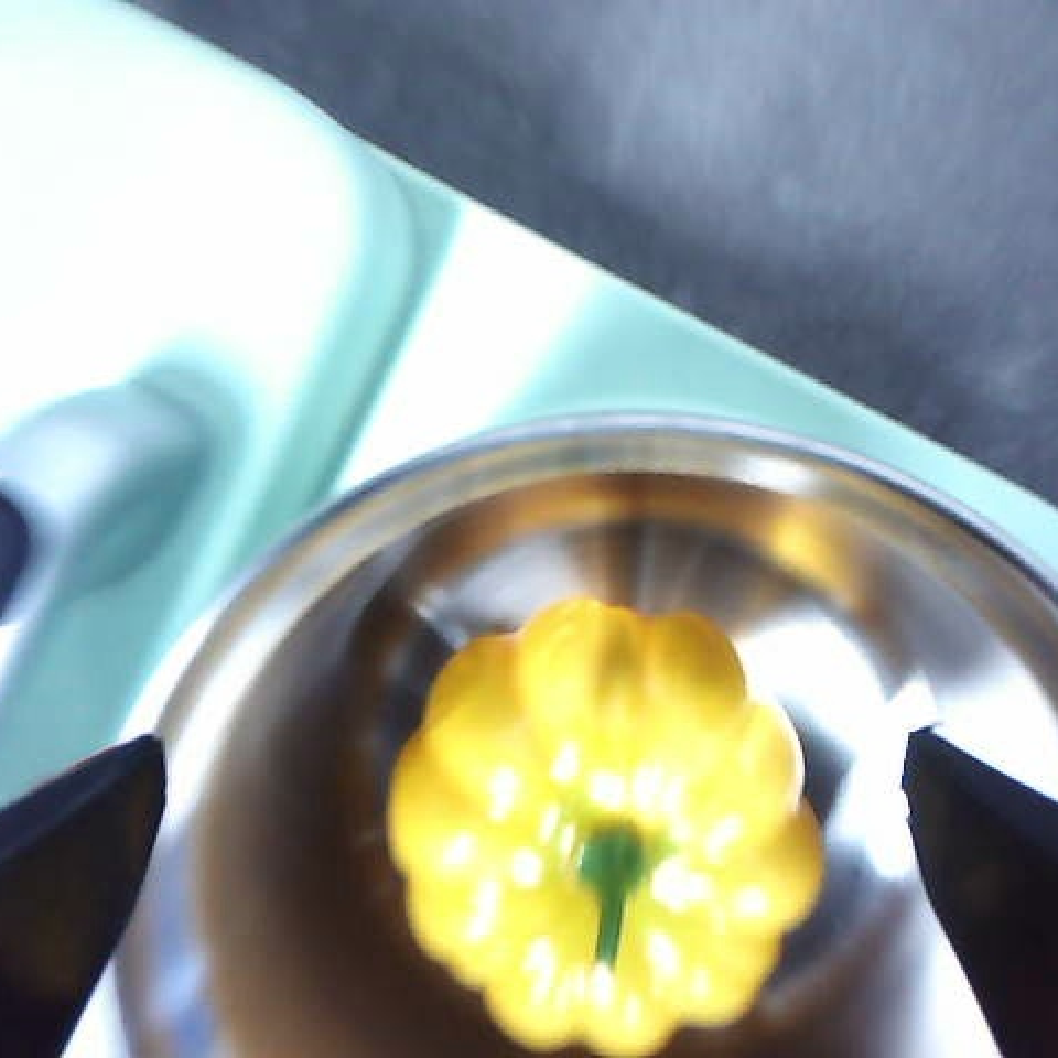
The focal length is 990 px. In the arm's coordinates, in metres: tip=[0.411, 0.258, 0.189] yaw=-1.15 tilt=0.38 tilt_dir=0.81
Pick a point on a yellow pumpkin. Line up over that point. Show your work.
Yellow pumpkin: pixel (602, 827)
Where the gripper would land: (574, 696)
Offset right in the picture ≈ 0.006 m
Offset up in the picture ≈ -0.021 m
Picture right, in the arm's axes = (cos(yaw), sin(yaw)) = (cos(-1.15), sin(-1.15)) = (0.408, -0.913)
Picture up, in the arm's axes = (-sin(yaw), cos(yaw)) = (0.913, 0.408)
Move = offset right · picture right + offset up · picture up = 0.006 · (0.408, -0.913) + (-0.021) · (0.913, 0.408) = (-0.017, -0.014) m
Target = tip + move = (0.411, 0.258) + (-0.017, -0.014) = (0.394, 0.244) m
Length of the move = √((-0.017)² + (-0.014)²) = 0.022 m
Lined up to begin with (within 0.02 m)? 0.022 ≥ 0.02, so no
